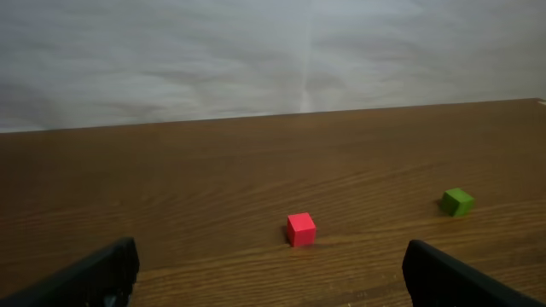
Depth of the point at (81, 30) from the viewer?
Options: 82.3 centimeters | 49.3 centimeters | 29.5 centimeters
49.3 centimeters

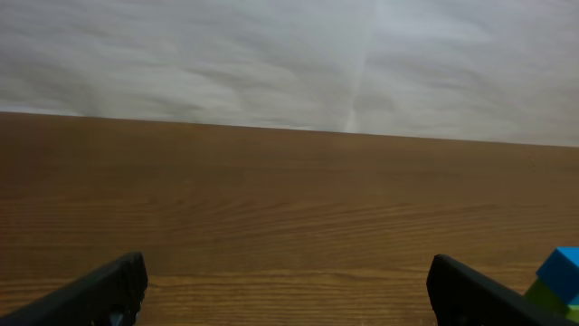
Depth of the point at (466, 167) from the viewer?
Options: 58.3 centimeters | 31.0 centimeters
58.3 centimeters

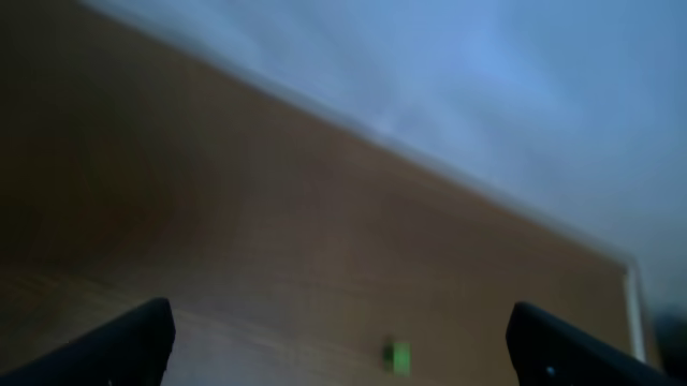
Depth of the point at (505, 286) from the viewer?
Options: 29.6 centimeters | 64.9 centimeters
64.9 centimeters

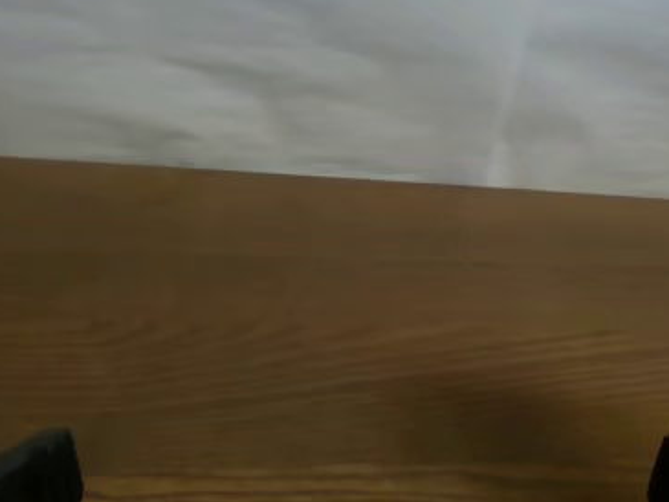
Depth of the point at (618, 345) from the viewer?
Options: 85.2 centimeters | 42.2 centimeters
42.2 centimeters

